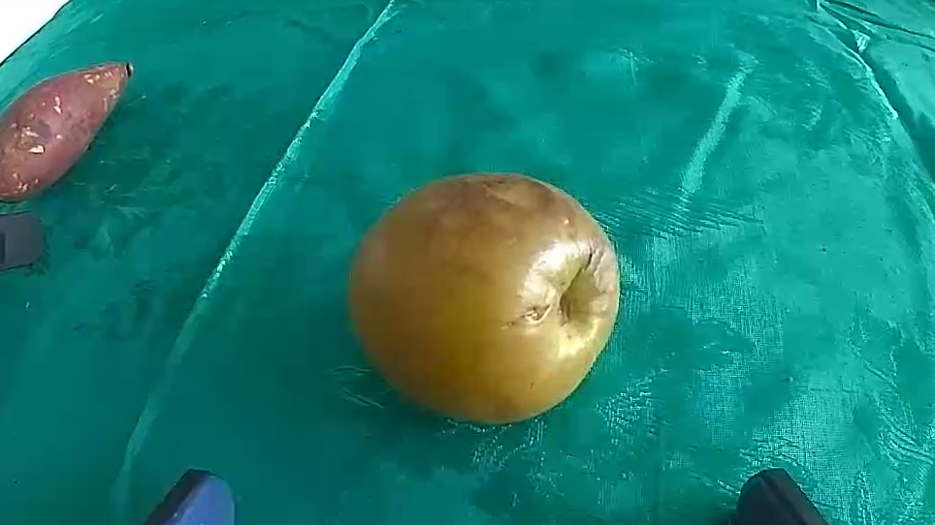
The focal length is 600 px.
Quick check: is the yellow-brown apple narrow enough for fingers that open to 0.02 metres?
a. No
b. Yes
a
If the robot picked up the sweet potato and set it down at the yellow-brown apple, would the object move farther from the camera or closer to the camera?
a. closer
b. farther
a
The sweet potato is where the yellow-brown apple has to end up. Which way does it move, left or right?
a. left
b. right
a
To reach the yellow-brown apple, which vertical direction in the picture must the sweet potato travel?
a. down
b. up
a
